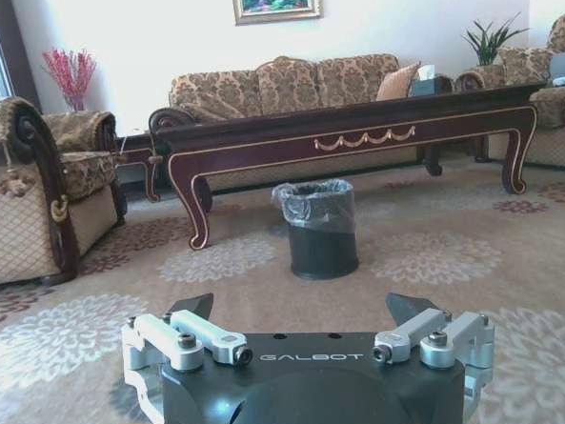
Please tell me the depth of the point at (15, 109) as seen from the camera.
1) 1.2 m
2) 0.5 m
1) 1.2 m
Looking at this photo, is the point at (564, 283) or the point at (367, 15) farther from where the picture was taken?
1) the point at (367, 15)
2) the point at (564, 283)
1) the point at (367, 15)
Let me know the depth of the point at (28, 247).
1) 1.3 m
2) 0.7 m
1) 1.3 m
What's the depth of the point at (367, 163) in this frame?
1) 5.1 m
2) 1.6 m
3) 2.9 m
3) 2.9 m
